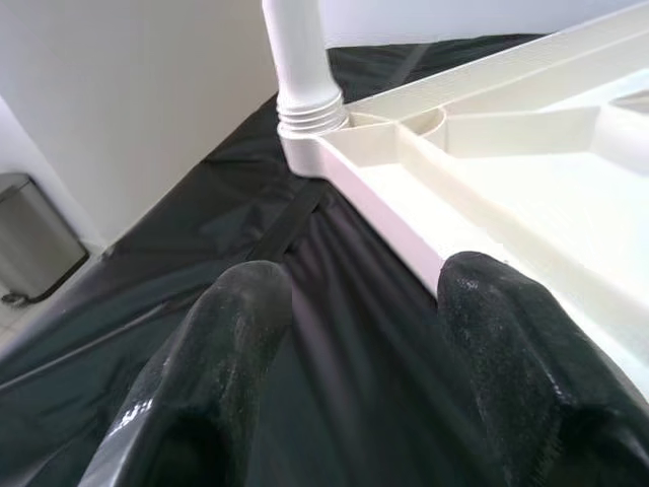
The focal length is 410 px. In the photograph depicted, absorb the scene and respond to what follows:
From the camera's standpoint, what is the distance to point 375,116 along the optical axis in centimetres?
29.6

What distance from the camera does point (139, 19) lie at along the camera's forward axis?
831 mm

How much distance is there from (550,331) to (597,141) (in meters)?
0.240

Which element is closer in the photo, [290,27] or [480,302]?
[480,302]

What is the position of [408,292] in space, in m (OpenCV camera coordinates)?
(0.040, 0.026, 0.215)

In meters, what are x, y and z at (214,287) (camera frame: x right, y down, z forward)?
(-0.022, 0.009, 0.079)

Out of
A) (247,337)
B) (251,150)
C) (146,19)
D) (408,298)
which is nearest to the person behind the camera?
(247,337)

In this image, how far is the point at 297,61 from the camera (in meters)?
0.265

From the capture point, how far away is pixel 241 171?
14.34 inches

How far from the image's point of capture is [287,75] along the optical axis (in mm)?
273

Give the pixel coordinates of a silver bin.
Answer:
(35, 238)

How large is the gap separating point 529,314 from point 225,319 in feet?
0.165

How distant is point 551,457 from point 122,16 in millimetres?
1009

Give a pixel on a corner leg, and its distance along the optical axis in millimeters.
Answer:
(301, 61), 265 millimeters

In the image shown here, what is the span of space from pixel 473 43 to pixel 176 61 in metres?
0.635

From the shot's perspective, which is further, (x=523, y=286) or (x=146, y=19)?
(x=146, y=19)

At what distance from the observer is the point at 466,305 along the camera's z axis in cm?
8.6

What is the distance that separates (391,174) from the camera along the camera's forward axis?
287 millimetres

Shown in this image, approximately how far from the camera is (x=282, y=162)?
359 millimetres
